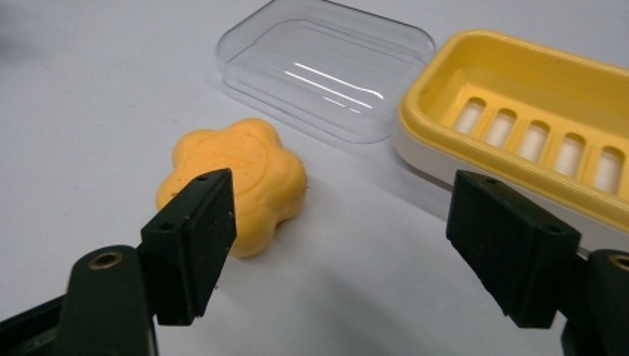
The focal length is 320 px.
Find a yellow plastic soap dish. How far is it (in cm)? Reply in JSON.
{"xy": [514, 106], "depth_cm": 18.4}
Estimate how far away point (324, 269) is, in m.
0.145
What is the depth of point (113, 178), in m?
0.180
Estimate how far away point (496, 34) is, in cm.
18.0
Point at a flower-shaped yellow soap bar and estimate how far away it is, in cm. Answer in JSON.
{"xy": [244, 149], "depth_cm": 14.1}
